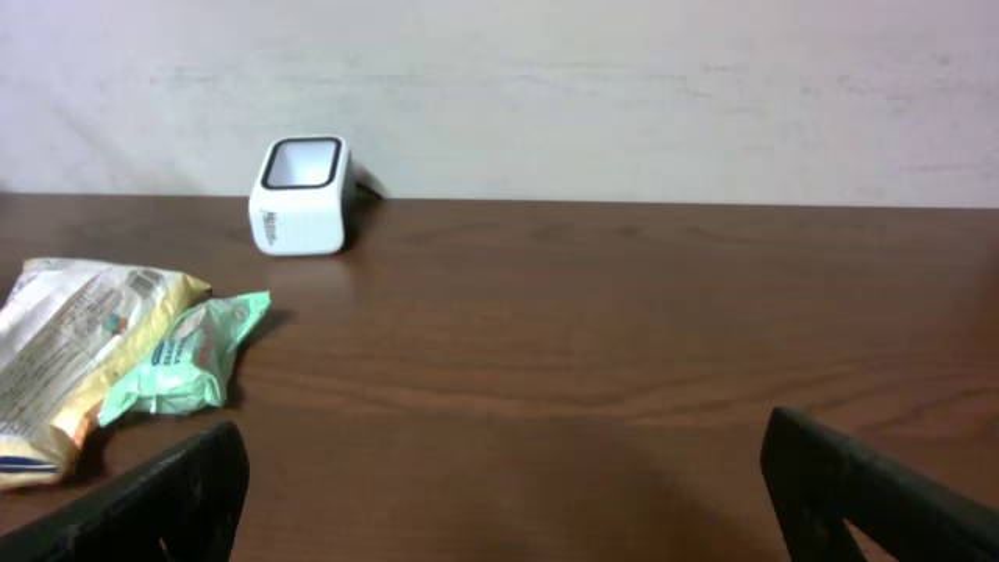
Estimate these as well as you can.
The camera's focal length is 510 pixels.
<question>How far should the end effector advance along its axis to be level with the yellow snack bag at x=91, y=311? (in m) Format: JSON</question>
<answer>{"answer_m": 0.220}</answer>
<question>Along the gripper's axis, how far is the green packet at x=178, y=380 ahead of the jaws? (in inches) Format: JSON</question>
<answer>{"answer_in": 7.0}</answer>
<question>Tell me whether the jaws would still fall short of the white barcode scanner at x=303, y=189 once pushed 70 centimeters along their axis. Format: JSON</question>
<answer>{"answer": false}</answer>
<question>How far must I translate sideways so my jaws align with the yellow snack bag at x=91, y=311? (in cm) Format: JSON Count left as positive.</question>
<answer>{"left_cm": 26.9}</answer>
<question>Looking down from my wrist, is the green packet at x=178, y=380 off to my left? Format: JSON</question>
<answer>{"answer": true}</answer>
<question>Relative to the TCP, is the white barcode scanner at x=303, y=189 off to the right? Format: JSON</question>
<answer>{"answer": false}</answer>
